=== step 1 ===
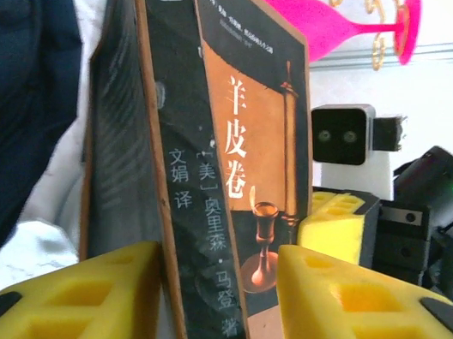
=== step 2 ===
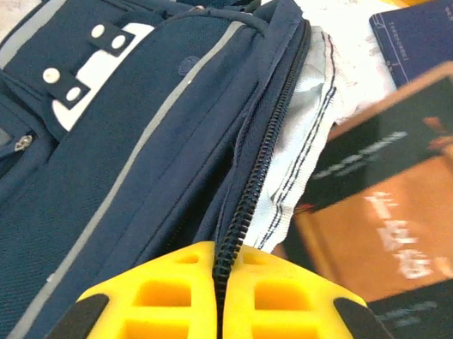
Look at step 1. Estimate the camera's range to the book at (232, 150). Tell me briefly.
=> I'd say 5.2 inches.
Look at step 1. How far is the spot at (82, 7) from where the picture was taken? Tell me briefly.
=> 12.0 inches or so.
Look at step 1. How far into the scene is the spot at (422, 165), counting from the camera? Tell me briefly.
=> Roughly 11.2 inches.
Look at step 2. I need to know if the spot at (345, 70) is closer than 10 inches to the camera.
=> no
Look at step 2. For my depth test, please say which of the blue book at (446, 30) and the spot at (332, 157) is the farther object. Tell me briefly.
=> The blue book at (446, 30) is deeper.
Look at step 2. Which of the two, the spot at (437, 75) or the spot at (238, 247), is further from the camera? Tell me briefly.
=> The spot at (437, 75) is farther.
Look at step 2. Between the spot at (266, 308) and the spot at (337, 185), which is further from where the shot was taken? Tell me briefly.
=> That would be the spot at (337, 185).
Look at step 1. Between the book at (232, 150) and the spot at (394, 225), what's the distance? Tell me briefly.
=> I'd say 6.0 inches.
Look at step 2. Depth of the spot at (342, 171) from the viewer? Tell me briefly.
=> 8.6 inches.
